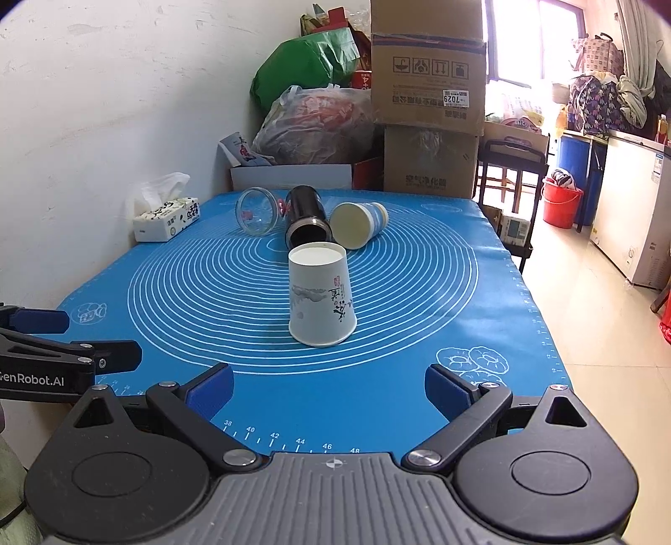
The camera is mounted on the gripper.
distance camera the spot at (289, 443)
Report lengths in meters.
0.204 meters
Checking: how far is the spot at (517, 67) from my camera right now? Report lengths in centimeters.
204.6 centimeters
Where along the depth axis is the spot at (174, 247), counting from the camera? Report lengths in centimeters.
51.5 centimeters
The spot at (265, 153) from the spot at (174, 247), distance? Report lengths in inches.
17.7 inches
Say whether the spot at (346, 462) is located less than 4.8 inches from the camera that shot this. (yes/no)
yes
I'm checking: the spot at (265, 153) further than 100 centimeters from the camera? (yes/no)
no
